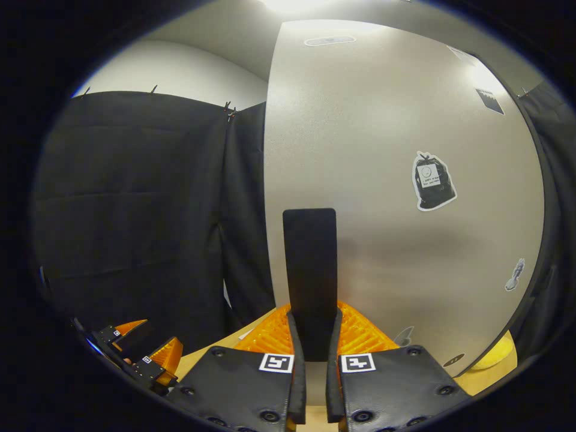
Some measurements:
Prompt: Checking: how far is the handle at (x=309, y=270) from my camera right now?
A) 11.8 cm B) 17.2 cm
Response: A

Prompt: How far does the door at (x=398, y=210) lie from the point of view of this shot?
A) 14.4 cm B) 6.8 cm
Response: A

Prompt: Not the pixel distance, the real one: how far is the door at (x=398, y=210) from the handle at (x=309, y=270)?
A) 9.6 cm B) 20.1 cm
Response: A

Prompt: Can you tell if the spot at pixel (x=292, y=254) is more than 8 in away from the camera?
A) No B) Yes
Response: A

